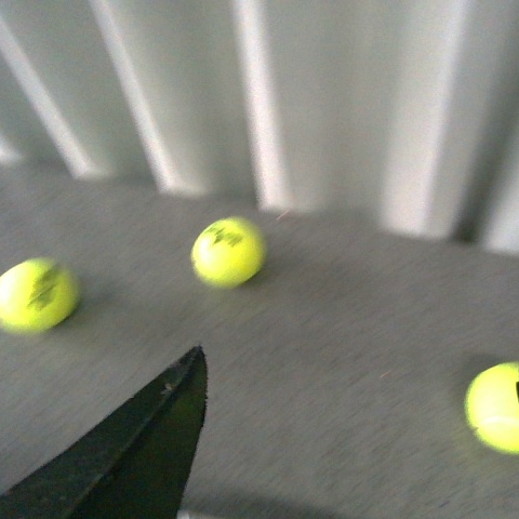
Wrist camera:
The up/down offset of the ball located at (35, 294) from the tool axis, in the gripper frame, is 17 cm down.
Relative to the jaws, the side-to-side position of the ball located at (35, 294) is 29 cm to the left.
